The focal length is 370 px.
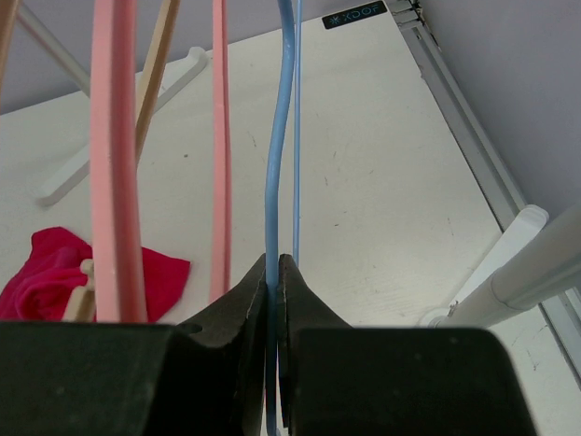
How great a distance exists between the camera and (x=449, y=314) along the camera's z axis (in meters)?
0.409

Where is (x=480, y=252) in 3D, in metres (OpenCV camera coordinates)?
(0.231, 0.042, 0.440)

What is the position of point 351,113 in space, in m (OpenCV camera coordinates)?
(0.092, -0.159, 0.557)

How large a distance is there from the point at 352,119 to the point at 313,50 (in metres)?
0.164

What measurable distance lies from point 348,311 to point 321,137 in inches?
10.14

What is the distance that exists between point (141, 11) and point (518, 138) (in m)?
0.603

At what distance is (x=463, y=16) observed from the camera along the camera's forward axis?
53.1cm

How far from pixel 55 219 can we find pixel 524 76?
69.2cm

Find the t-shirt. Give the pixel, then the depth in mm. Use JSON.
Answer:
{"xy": [49, 274], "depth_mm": 402}

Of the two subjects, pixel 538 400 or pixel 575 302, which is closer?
pixel 538 400

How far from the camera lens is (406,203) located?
48.2 centimetres

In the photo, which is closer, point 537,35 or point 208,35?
point 537,35

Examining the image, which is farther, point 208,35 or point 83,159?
point 208,35

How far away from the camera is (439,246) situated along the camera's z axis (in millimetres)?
451

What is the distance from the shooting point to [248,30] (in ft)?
2.155

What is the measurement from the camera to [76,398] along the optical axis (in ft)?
0.097

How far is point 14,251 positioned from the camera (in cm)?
56.5

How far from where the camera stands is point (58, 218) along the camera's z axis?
57.6 cm
